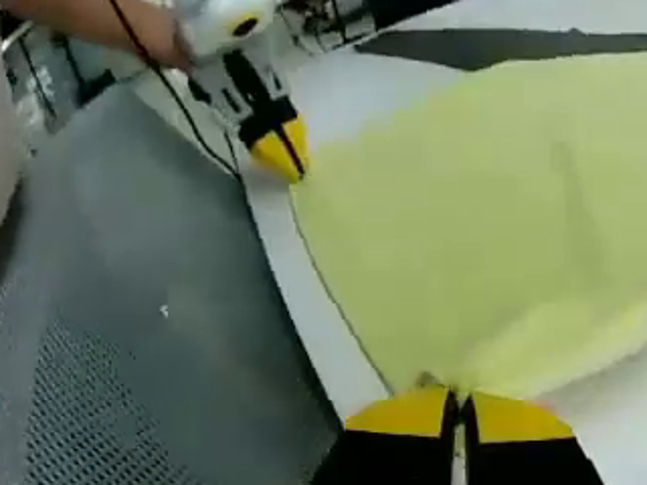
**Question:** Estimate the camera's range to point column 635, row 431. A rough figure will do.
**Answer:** Around 12 cm.

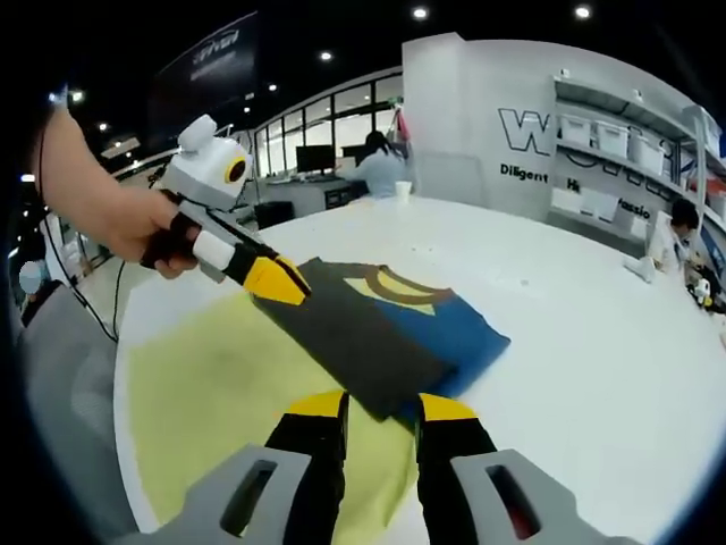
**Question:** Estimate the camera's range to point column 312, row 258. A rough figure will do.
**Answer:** Around 45 cm.

